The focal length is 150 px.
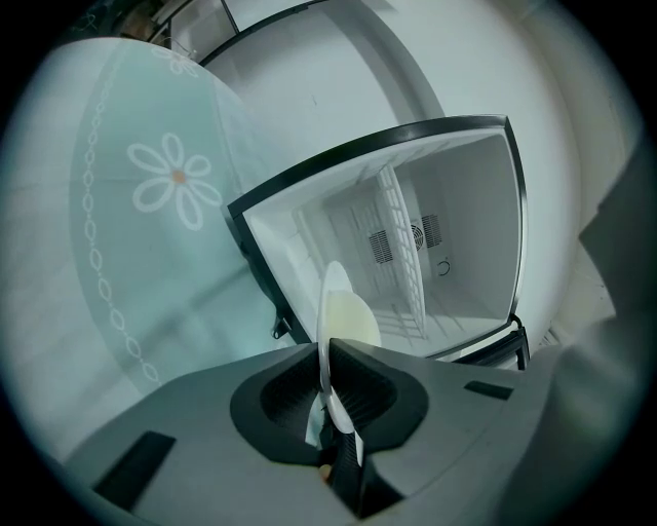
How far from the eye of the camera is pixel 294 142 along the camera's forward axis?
21.28 inches

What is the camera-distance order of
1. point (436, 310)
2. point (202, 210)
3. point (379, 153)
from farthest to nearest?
1. point (436, 310)
2. point (202, 210)
3. point (379, 153)

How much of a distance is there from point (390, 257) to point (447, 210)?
19.7cm

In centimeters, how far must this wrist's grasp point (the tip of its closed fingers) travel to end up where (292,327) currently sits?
18.4

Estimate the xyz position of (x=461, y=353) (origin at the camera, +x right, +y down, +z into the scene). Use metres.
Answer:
(0.256, 0.174, 0.219)

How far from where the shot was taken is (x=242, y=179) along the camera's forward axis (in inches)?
11.09

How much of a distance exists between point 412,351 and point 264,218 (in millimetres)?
374

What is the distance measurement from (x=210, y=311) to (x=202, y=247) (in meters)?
0.082

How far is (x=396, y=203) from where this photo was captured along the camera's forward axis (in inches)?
8.97

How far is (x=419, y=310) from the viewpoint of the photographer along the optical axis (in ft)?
0.919

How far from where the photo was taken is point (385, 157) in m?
0.163

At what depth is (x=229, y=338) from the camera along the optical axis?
16.2cm

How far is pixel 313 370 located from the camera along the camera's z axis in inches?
3.73

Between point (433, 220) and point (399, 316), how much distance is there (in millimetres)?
267

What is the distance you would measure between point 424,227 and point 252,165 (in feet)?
1.521

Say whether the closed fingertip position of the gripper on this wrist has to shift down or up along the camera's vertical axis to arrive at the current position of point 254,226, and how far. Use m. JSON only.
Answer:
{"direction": "up", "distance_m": 0.106}

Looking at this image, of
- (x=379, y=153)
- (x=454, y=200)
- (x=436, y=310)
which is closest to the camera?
(x=379, y=153)

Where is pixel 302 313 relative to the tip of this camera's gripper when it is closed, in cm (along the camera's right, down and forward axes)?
(-5.4, 3.5, 15.2)

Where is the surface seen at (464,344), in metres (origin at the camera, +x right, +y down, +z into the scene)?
(0.276, 0.165, 0.233)

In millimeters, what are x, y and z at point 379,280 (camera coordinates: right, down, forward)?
(146, 50, 430)

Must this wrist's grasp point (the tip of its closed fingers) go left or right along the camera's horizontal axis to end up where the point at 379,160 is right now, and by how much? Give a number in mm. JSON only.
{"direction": "right", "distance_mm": 55}

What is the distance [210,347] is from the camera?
0.135 m

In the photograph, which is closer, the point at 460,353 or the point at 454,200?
the point at 460,353

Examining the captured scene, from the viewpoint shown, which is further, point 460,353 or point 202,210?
point 460,353

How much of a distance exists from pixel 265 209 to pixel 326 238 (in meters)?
0.217

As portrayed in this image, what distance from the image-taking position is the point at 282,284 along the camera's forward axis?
23.8 centimetres
